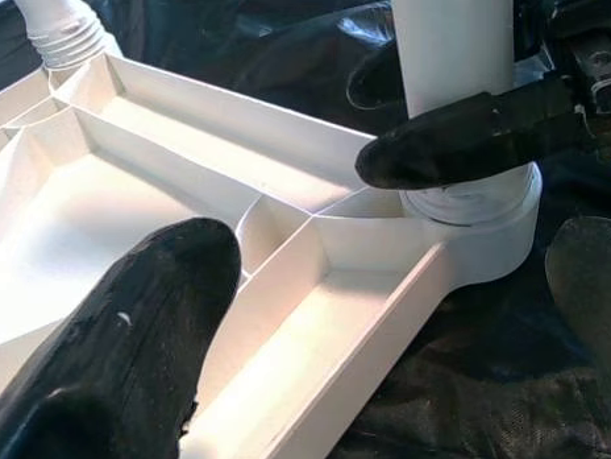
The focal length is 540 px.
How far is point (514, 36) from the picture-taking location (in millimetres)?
173

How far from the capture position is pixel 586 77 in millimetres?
142

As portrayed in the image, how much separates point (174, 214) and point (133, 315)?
0.217 m

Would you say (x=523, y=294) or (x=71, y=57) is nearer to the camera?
(x=523, y=294)

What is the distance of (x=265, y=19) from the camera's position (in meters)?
0.401

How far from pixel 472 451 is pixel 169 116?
27.4cm

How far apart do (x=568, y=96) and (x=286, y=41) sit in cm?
24.0

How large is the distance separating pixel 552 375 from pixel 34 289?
23.0cm

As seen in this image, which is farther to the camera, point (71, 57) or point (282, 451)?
point (71, 57)

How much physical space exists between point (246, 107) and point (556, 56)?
17.1 cm

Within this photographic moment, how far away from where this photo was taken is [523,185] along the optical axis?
19.3 centimetres

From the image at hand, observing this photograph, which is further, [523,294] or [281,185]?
[281,185]

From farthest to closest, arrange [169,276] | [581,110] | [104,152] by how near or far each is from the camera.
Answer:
[104,152] → [581,110] → [169,276]

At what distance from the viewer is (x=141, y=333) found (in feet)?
0.227

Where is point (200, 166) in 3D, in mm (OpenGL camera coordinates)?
(-50, 30, -261)

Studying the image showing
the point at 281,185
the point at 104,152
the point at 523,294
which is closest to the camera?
the point at 523,294

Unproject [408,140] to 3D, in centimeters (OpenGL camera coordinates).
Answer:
(3.3, 2.8, -16.8)

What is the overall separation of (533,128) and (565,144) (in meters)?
0.013

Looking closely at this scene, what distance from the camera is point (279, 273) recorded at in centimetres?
20.7

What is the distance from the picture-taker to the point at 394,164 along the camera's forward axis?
0.566 ft

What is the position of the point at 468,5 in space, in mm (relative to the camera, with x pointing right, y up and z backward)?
(49, 67, -153)

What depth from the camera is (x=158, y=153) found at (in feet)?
0.943

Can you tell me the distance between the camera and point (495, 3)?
0.155m
